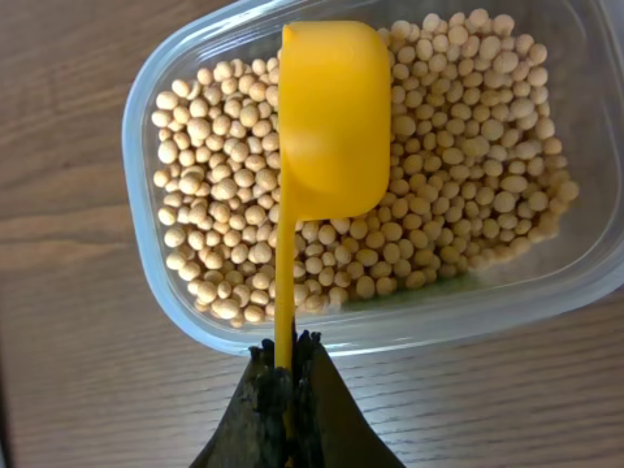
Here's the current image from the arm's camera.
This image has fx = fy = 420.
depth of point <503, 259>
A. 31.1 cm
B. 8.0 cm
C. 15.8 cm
C.
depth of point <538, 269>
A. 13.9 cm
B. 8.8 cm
A.
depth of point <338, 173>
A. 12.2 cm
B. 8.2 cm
A.
